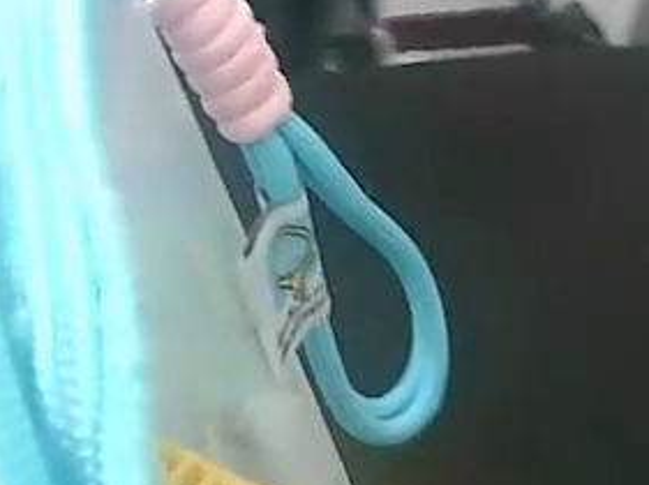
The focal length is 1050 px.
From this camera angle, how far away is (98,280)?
11.1 centimetres

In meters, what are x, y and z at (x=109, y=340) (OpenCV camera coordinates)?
(-0.022, 0.010, 0.108)

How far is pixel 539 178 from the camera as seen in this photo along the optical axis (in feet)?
1.543

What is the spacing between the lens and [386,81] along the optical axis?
53.1 cm

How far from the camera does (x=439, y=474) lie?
1.128 feet

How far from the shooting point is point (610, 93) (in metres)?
0.522

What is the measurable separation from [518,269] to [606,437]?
8.6 centimetres

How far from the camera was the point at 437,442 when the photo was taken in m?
0.354

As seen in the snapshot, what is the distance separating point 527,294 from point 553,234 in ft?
0.129

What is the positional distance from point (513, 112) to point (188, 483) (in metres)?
0.419

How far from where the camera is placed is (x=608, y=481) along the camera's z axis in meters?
0.345

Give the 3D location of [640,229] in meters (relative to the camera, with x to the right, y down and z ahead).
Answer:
(0.126, -0.005, 0.443)

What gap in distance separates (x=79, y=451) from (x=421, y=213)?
35.2 centimetres

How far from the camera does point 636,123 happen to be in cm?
50.3

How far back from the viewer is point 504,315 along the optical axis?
40.3 cm

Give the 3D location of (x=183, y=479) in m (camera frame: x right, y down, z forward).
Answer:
(-0.015, 0.026, 0.113)

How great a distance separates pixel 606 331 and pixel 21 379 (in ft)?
1.046
